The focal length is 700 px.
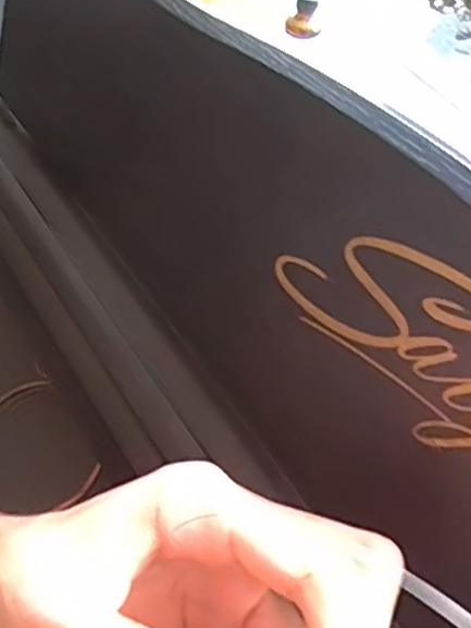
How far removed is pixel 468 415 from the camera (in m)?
0.22

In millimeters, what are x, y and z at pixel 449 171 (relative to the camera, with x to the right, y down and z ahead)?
(62, -41, 206)

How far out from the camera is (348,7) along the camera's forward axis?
0.63 m

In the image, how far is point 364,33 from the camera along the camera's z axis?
2.113 ft

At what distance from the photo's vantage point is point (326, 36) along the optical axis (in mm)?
647

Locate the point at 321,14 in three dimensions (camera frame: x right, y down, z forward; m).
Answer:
(0.080, -0.277, 0.634)

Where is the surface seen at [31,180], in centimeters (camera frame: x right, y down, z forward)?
(-13.3, -8.6, 44.1)

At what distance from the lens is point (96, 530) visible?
0.21 meters

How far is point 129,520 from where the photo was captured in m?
0.21

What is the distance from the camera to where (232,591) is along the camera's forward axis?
22.4 centimetres

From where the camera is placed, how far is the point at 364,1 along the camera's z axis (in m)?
0.63

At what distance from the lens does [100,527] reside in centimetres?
20.9
